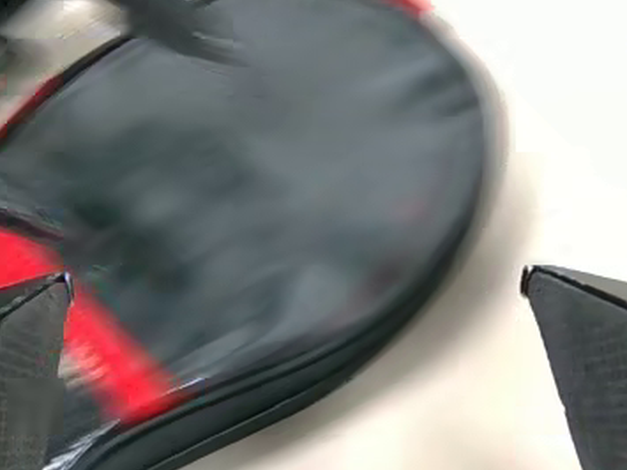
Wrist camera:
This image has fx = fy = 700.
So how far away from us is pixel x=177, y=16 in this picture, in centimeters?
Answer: ~20.2 cm
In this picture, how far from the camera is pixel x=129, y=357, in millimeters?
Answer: ~181 mm
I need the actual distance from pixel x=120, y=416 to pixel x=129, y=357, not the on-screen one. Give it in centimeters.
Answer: ~1.6 cm
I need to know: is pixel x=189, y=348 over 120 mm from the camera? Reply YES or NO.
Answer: YES
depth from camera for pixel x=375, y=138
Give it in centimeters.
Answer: ~21.7 cm
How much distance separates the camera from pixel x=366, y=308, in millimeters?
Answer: ~184 mm
